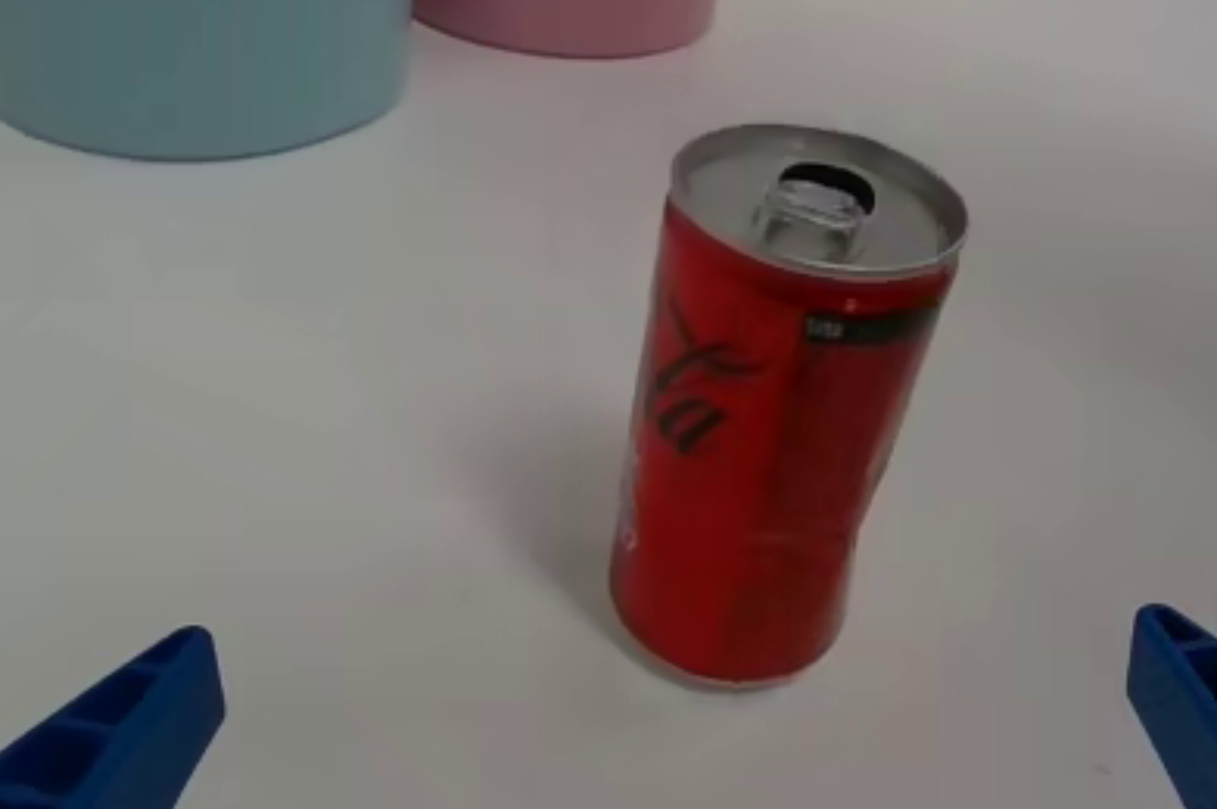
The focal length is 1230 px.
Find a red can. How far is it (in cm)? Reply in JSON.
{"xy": [779, 402], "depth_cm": 20.5}
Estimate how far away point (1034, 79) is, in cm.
55.1
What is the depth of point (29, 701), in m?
0.22
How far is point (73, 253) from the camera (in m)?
0.34
